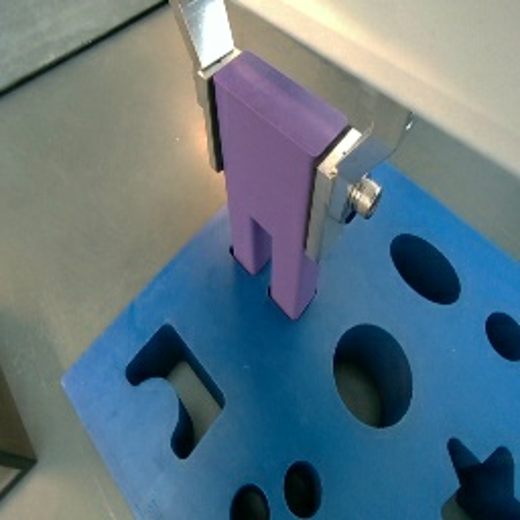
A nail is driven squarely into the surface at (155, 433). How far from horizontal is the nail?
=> 89°.
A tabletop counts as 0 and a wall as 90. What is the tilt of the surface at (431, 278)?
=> 89°.
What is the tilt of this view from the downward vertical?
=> 32°.
